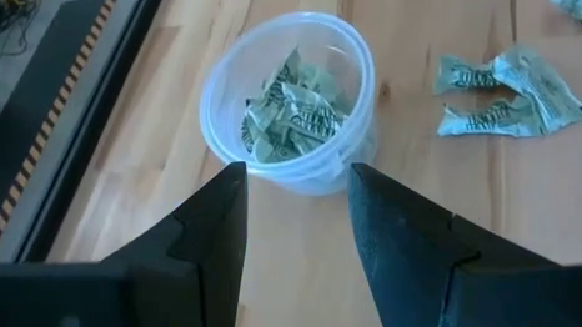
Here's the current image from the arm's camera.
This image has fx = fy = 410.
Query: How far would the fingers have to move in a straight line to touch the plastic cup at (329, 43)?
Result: About 152 millimetres
